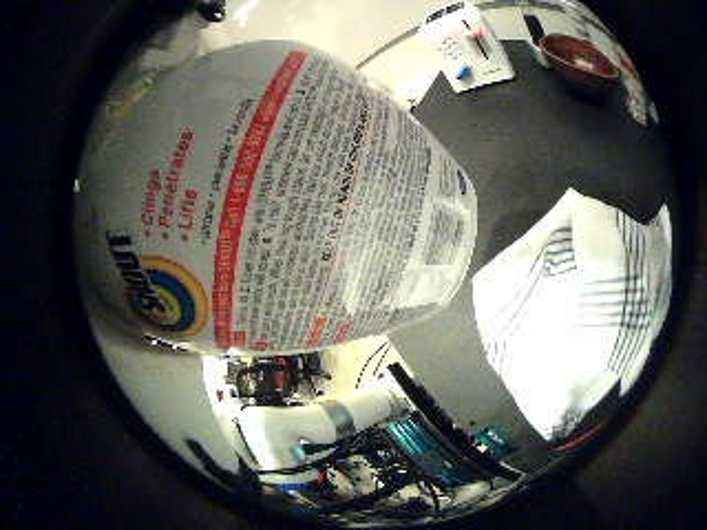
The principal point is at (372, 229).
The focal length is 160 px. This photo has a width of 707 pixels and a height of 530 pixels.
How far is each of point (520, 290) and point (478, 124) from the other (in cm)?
32.1

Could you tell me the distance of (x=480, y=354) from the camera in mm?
168

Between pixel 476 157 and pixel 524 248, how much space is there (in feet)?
0.637

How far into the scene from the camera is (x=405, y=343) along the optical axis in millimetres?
258

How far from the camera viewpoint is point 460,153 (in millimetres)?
297

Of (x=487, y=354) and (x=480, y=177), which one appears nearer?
(x=487, y=354)

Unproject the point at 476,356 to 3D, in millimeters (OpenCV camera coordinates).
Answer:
(142, 186, 171)

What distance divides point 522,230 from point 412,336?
0.246 metres

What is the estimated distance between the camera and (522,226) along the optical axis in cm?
18.5

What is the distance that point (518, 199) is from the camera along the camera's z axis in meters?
0.198

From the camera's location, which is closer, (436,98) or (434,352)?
(434,352)

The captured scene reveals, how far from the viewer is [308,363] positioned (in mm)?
1666

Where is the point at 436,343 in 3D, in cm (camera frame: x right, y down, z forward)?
(9.7, 18.9, 22.1)

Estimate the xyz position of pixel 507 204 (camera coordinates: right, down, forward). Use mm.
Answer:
(200, -32, 210)

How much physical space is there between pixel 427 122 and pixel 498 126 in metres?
0.200

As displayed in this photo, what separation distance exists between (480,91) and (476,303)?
46.0 centimetres

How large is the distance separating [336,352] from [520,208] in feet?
5.872

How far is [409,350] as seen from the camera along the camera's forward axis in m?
0.246

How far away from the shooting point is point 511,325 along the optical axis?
0.428 feet

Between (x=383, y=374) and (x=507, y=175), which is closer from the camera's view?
(x=507, y=175)

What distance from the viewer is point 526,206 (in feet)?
0.608

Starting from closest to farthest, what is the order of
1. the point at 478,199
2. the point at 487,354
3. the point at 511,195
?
the point at 487,354 → the point at 511,195 → the point at 478,199

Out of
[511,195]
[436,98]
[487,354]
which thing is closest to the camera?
[487,354]
